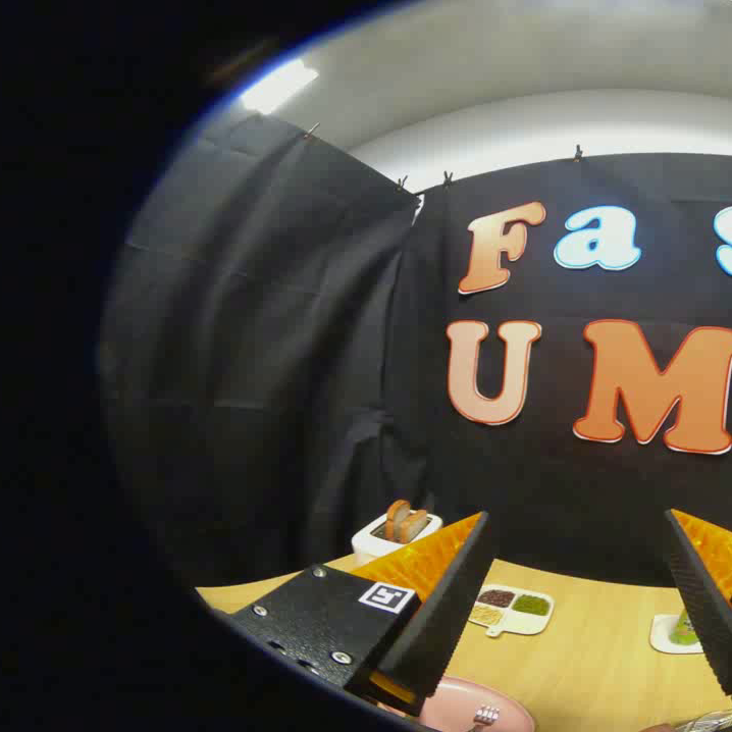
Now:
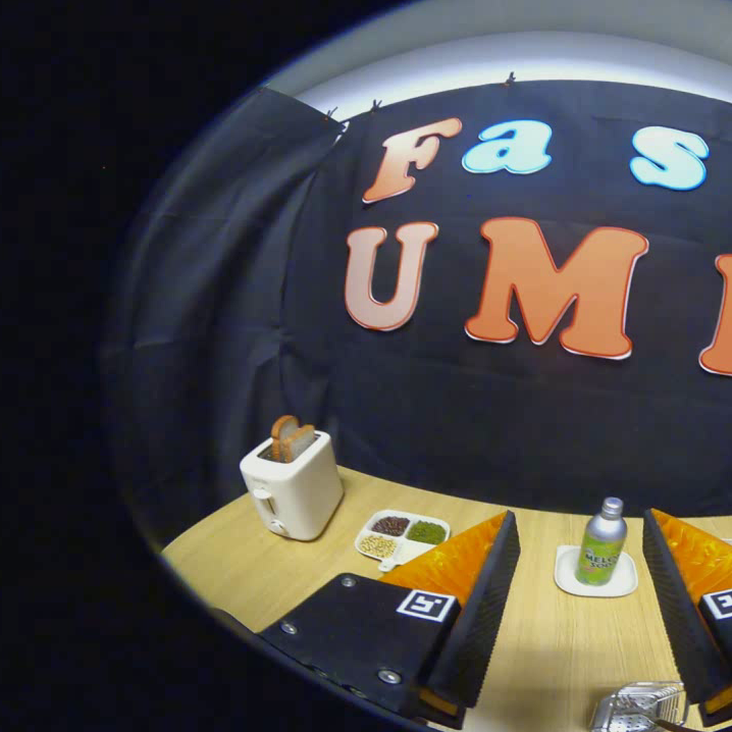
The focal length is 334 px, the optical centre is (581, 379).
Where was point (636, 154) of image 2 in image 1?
[720, 242]
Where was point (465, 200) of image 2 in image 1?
[562, 296]
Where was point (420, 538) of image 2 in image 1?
[525, 609]
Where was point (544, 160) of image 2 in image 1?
[635, 254]
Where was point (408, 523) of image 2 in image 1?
[513, 596]
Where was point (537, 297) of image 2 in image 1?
[642, 399]
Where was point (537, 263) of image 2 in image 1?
[641, 366]
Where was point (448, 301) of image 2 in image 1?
[554, 399]
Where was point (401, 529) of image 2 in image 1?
[506, 601]
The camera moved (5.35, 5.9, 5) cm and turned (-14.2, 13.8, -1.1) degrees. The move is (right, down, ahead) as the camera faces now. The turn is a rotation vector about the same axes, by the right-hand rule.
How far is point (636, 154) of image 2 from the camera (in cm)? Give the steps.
In image 1: (720, 242)
Lens distortion: too large to triangulate
Depth ~ 61.2 cm
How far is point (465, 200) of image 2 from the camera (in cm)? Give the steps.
In image 1: (562, 296)
Lens distortion: too large to triangulate
Depth ~ 66.5 cm
